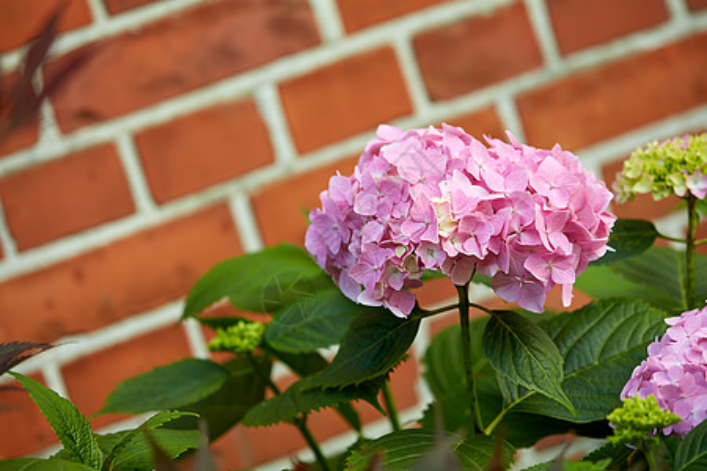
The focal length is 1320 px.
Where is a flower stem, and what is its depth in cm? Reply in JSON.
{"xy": [468, 357], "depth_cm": 73.4}
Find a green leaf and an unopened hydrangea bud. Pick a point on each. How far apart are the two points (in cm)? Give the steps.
Green leaf: at (597, 355), depth ≈ 77.1 cm
Unopened hydrangea bud: at (640, 419), depth ≈ 63.2 cm
Offset across the image ≈ 1.9 cm
Depth offset = 77.1 - 63.2 = 13.9 cm
Distance = sqrt(offset across the image^2 + depth offset^2) = sqrt(1.9^2 + 13.9^2) = 14.0 cm
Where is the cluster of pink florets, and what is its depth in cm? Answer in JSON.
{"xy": [459, 219], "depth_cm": 68.0}
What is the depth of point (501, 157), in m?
0.702
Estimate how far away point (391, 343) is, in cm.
74.3
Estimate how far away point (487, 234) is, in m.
0.679
